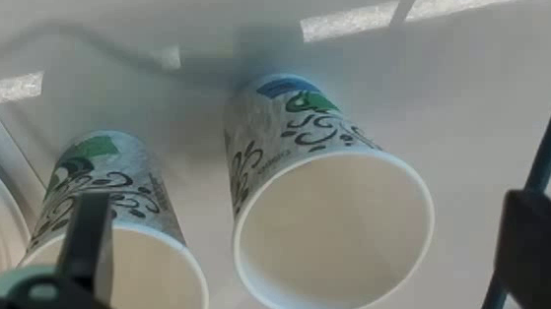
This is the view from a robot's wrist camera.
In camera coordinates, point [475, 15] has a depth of 15.4 in.
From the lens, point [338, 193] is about 12.1 in away.
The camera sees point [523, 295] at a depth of 6.3 in.
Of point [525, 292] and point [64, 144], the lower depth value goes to point [525, 292].
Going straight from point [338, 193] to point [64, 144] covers 6.3 in.
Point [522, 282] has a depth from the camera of 6.2 in.
